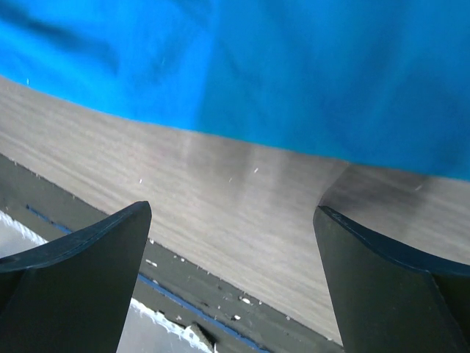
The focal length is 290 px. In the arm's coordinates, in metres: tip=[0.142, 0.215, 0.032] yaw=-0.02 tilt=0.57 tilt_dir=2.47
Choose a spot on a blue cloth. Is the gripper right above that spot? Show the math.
Blue cloth: at (361, 81)
Going straight down, the gripper lands at: (248, 190)
Offset right in the picture ≈ 0.048 m
Offset up in the picture ≈ 0.068 m
Picture right, in the arm's axes = (cos(yaw), sin(yaw)) = (cos(-0.02), sin(-0.02)) = (1.000, -0.020)
Picture up, in the arm's axes = (-sin(yaw), cos(yaw)) = (0.020, 1.000)
Move = offset right × picture right + offset up × picture up = 0.048 × (1.000, -0.020) + 0.068 × (0.020, 1.000) = (0.049, 0.067) m
Goal = tip + move = (0.142, 0.215) + (0.049, 0.067) = (0.191, 0.282) m
Distance to move = √(0.049² + 0.067²) = 0.083 m
Lined up (within 0.02 m)? 0.083 ≥ 0.02, so no
